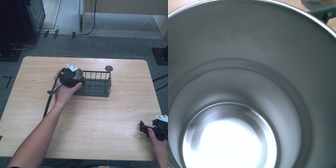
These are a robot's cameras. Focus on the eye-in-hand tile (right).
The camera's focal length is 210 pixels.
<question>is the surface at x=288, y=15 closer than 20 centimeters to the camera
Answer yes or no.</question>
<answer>Yes</answer>
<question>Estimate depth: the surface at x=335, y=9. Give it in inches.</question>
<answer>5.2 inches</answer>
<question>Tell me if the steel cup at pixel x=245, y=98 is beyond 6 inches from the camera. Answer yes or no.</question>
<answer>No</answer>
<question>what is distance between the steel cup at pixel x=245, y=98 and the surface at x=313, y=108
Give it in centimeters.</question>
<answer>4.0 centimeters</answer>
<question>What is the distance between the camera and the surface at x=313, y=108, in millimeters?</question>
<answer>90 millimeters</answer>
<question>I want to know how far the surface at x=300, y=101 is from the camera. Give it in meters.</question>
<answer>0.096 meters</answer>
